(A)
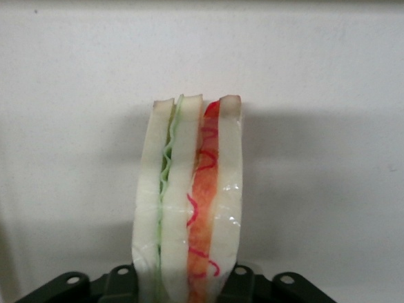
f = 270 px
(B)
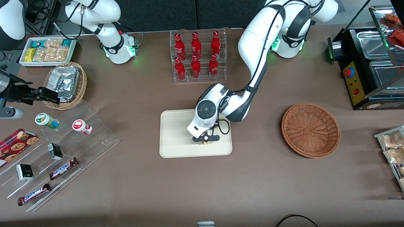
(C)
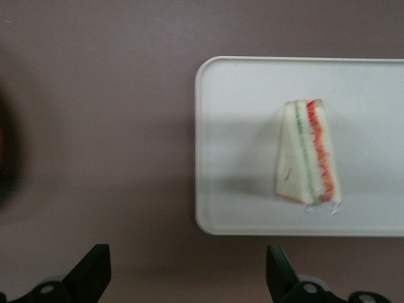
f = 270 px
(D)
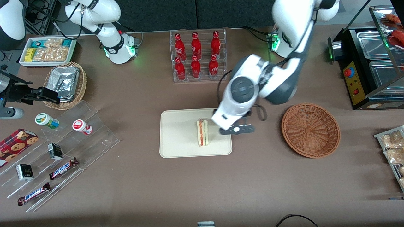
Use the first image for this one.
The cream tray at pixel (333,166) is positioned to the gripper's right.
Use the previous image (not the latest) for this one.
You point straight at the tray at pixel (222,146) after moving 3.1cm to the right and 3.8cm up.
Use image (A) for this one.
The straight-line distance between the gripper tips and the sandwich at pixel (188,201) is 6.4cm.
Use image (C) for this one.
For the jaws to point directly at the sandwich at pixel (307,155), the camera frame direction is up.
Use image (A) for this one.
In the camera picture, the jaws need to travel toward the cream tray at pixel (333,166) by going up.
